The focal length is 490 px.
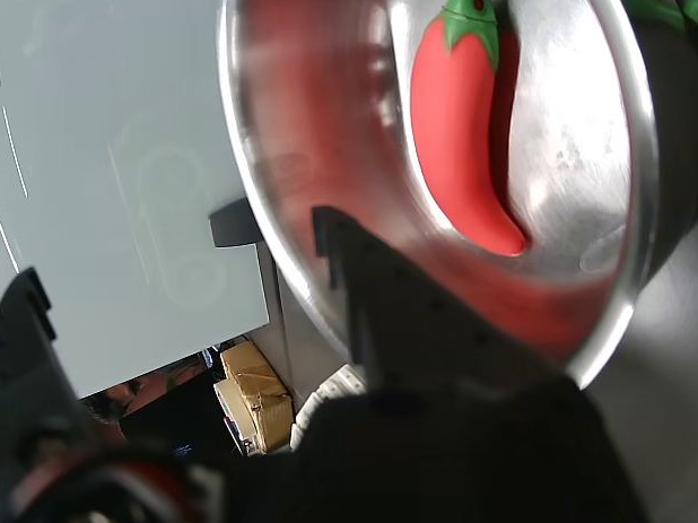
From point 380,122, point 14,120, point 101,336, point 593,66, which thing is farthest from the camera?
point 101,336

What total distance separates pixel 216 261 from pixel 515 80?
414mm

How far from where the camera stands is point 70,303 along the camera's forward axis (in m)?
0.461

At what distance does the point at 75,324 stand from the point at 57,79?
26.8 cm

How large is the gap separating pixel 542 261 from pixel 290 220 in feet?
0.420

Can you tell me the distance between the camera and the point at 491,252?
0.244 meters

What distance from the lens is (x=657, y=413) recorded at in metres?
0.188

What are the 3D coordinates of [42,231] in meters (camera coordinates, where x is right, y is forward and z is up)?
(-0.315, 0.419, 0.032)

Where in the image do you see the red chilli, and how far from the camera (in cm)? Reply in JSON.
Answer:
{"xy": [460, 134], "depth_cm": 21.4}

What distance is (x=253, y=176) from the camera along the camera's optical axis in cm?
24.5

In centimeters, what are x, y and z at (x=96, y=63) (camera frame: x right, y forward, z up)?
(-23.7, 37.6, 18.8)

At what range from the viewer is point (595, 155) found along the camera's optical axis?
183mm

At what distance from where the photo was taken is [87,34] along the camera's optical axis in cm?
35.8

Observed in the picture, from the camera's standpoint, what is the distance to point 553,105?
191mm

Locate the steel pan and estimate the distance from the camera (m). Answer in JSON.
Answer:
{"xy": [303, 134], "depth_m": 0.250}

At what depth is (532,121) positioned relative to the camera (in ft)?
0.667

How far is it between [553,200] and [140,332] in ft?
1.534

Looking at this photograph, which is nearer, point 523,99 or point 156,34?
point 523,99

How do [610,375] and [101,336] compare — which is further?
[101,336]
